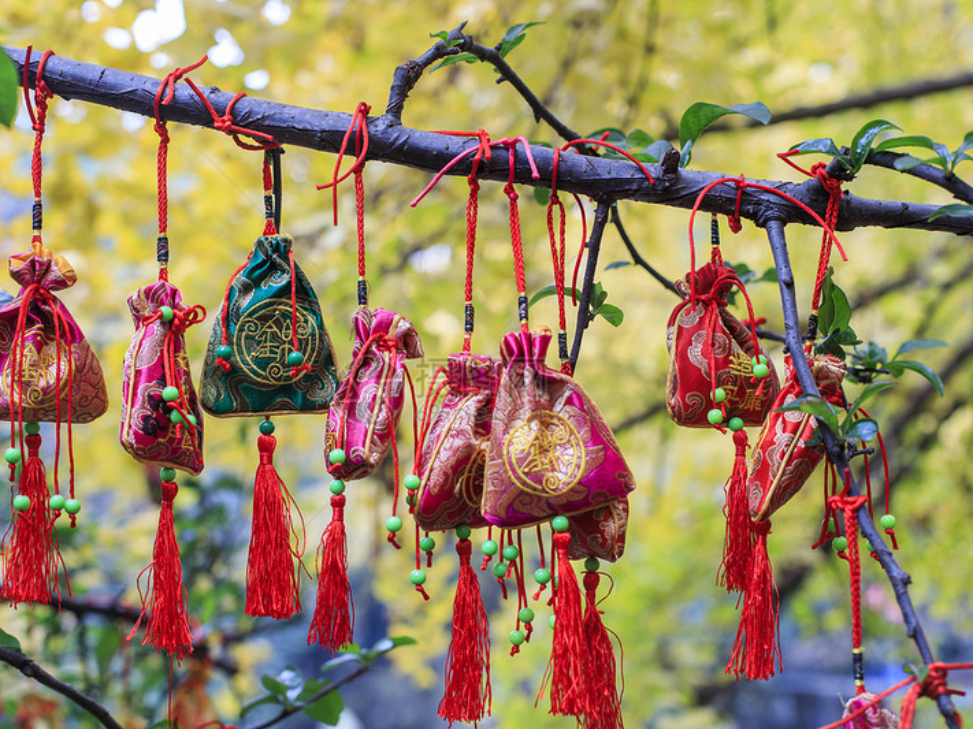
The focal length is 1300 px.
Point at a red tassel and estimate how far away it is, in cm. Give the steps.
Position in the image: (567, 638)
Edge pixels: (564, 531), (569, 714)
Apparent size = √((569 − 564)² + (714 − 531)²) = 183 px
True size ≈ 9.5 cm
Distance from the camera = focal length × true size / apparent size = 1300 × 9.5 / 183 = 67.5 cm
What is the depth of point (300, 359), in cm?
69.6
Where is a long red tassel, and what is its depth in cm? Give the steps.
Position in the image: (271, 543)
Edge pixels: (264, 423), (274, 617)
Apparent size = √((274 − 264)² + (617 − 423)²) = 194 px
True size ≈ 10.6 cm
Distance from the camera = focal length × true size / apparent size = 1300 × 10.6 / 194 = 71.0 cm
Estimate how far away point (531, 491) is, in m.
0.65
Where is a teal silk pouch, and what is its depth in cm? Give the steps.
Position in the image: (268, 341)
Edge pixels: (263, 415), (277, 235)
Apparent size = √((277 − 263)² + (415 − 235)²) = 181 px
True size ≈ 9.7 cm
Distance from the camera = focal length × true size / apparent size = 1300 × 9.7 / 181 = 69.7 cm
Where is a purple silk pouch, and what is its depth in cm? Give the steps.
Position in the image: (546, 443)
Edge pixels: (522, 331), (563, 514)
Apparent size = √((563 − 522)² + (514 − 331)²) = 188 px
True size ≈ 9.5 cm
Distance from the camera = focal length × true size / apparent size = 1300 × 9.5 / 188 = 65.7 cm
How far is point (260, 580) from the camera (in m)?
0.71
